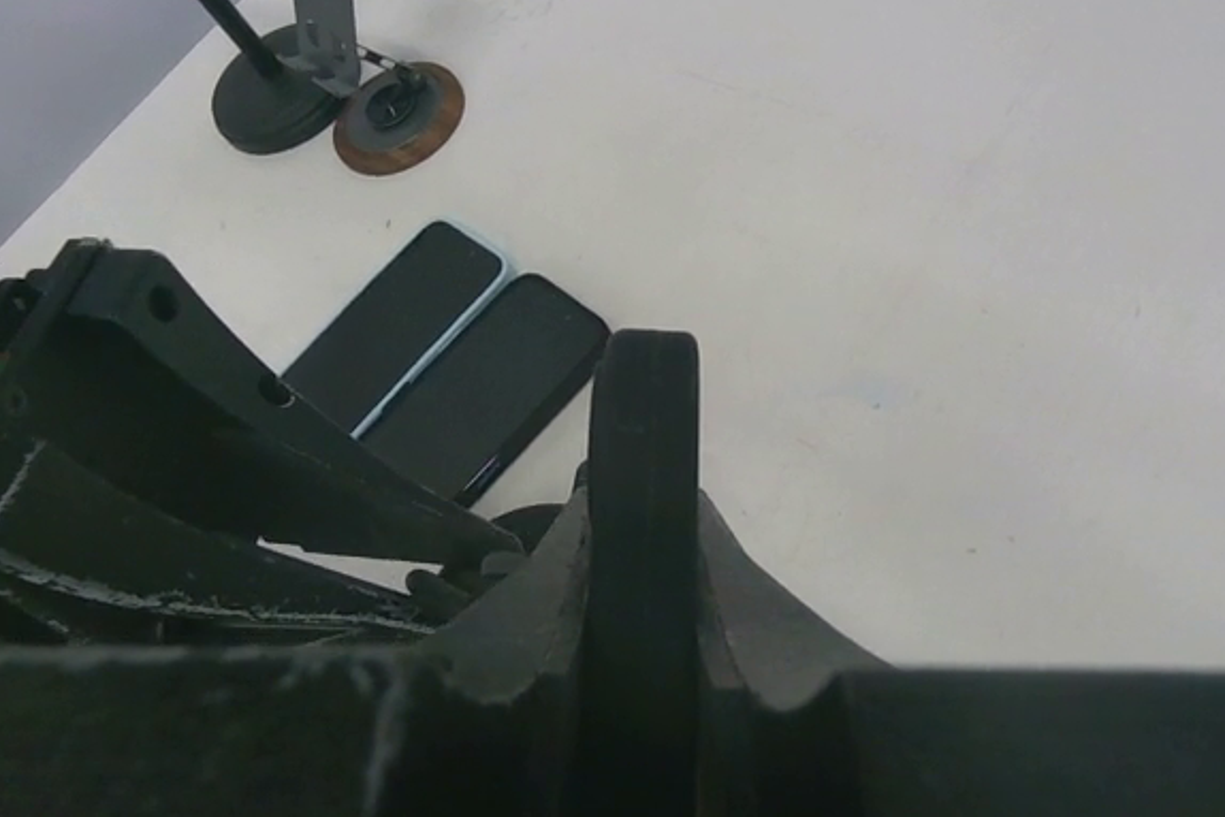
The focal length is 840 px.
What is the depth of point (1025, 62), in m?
0.447
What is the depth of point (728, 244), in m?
0.444
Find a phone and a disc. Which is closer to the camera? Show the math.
Phone: at (528, 355), depth ≈ 43.4 cm
Disc: at (380, 137), depth ≈ 53.3 cm
Depths: 43.4 < 53.3
Closer: phone
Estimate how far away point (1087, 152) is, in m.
0.414
